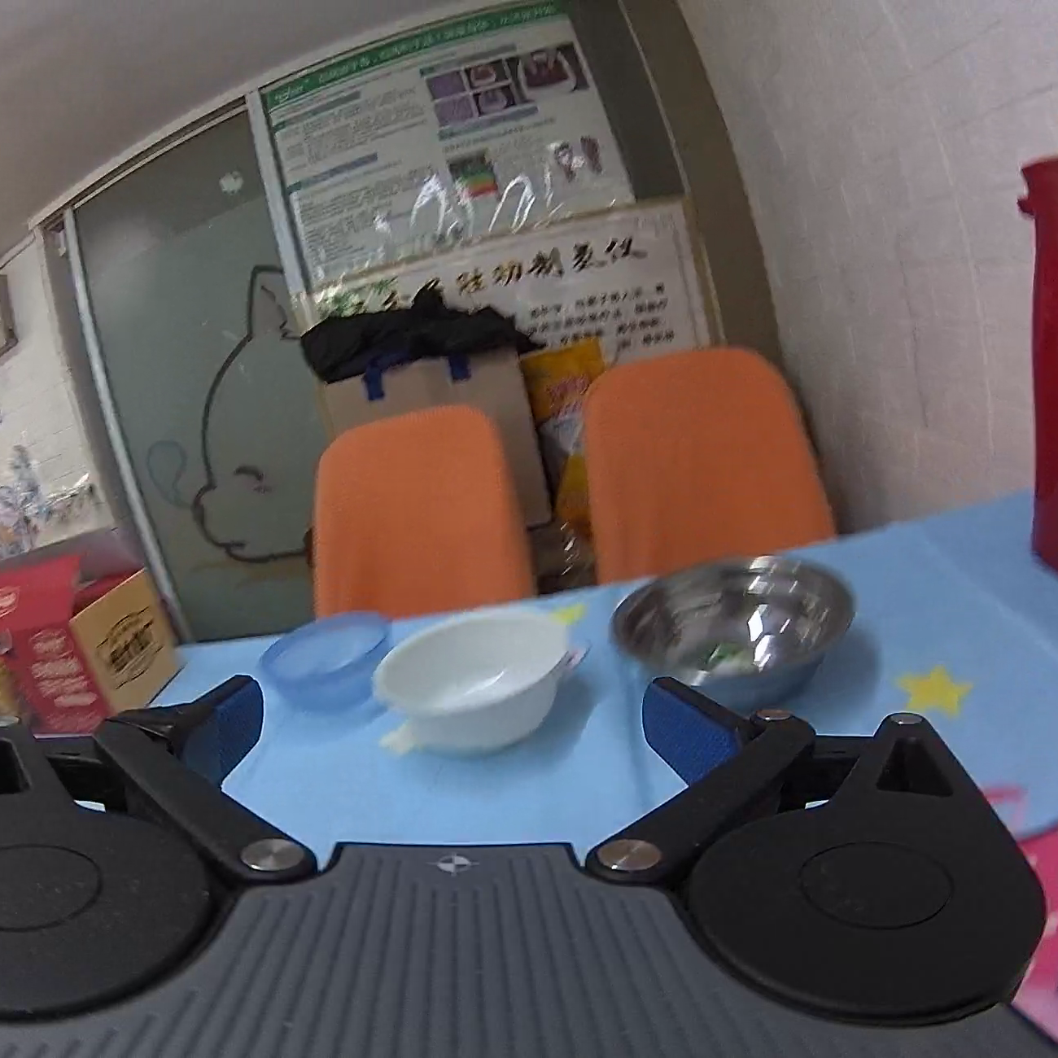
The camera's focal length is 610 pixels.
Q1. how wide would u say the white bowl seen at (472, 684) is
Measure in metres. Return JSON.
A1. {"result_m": 0.107}

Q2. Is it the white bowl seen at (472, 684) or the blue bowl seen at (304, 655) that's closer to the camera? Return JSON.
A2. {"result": "white bowl"}

